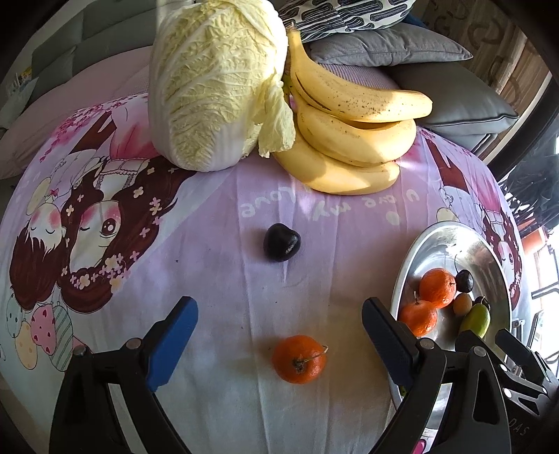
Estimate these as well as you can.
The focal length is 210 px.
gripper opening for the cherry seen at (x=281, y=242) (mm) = 28
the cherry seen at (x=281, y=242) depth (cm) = 17
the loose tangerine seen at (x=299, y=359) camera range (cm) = 13
